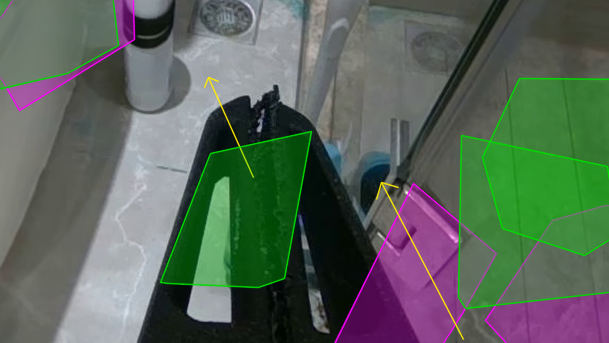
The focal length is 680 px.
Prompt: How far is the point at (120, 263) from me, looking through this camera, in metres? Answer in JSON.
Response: {"result_m": 0.726}

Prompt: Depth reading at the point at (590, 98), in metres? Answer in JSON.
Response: {"result_m": 0.952}

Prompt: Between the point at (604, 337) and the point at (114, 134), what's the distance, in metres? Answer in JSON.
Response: {"result_m": 0.572}

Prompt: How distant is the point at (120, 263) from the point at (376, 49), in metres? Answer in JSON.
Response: {"result_m": 0.427}

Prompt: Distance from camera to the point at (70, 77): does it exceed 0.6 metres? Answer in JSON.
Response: {"result": true}

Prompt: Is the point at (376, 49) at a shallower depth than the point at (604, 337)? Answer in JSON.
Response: {"result": false}

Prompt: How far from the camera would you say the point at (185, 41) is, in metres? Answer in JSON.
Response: {"result_m": 0.899}

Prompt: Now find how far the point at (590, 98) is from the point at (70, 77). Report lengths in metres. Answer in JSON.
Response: {"result_m": 0.667}

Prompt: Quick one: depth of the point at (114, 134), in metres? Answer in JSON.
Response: {"result_m": 0.799}

